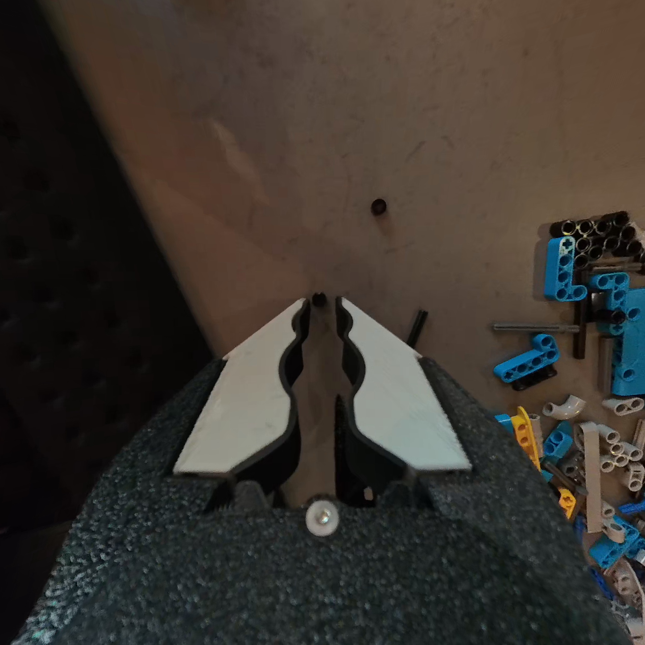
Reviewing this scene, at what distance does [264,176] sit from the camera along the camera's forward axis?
14.7 centimetres

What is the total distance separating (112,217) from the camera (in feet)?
0.451

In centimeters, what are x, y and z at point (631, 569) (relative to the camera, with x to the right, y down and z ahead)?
(18.6, 14.9, 16.8)

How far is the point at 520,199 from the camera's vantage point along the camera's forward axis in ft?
0.476

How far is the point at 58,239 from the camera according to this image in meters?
0.134

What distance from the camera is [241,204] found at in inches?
5.87

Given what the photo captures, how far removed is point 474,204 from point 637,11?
0.333 ft

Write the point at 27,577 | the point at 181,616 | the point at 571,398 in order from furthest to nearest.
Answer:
the point at 27,577 > the point at 571,398 > the point at 181,616

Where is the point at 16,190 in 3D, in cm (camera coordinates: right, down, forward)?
(-13.2, -5.7, 13.1)

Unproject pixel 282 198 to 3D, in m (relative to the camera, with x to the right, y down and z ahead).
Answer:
(-0.019, -0.062, 0.148)

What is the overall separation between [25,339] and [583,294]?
0.272 m

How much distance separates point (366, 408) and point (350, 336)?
3.4 cm

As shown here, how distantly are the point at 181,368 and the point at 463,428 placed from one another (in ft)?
0.429

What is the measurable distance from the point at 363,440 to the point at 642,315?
17.3cm

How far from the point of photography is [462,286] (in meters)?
0.153

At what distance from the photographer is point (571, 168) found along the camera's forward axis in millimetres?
142

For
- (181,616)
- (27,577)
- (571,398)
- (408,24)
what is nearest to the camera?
(181,616)

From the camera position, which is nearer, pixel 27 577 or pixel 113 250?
pixel 113 250

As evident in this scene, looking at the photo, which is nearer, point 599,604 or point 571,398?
point 599,604

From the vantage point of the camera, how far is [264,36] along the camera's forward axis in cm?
13.7

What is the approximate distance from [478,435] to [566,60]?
176mm

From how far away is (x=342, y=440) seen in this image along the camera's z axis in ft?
0.551
